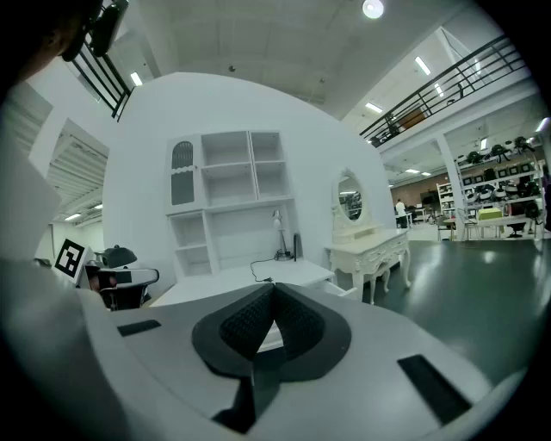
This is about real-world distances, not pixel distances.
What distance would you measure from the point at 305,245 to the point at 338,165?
104.6 centimetres

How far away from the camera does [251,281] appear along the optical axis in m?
0.734

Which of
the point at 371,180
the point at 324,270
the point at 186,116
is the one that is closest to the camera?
the point at 324,270

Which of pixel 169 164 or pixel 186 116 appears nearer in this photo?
pixel 169 164

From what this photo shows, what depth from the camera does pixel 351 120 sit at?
3.590 meters

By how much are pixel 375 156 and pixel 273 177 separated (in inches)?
71.84

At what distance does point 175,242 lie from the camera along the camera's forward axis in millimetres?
822

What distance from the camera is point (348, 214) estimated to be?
1.471 metres

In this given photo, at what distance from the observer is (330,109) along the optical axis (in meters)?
3.503

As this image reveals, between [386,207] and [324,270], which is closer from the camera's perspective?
[324,270]

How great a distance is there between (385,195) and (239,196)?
2.096m

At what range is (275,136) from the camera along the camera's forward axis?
1.080 meters

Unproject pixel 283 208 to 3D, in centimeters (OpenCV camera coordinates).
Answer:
(8.3, -11.0, 124.4)

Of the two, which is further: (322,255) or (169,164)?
(322,255)

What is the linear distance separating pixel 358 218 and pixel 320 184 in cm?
68.7

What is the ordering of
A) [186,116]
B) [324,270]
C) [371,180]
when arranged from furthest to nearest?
[371,180], [186,116], [324,270]

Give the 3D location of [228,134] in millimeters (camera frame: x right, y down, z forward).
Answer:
(-393, -716, 950)

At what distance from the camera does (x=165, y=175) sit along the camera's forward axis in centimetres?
78.7

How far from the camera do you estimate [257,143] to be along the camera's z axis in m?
1.138

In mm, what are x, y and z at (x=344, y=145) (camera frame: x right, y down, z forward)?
(940, -992, 1494)

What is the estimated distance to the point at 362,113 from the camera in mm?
3376

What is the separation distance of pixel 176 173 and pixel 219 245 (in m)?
0.681

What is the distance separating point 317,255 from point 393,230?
41.32 inches
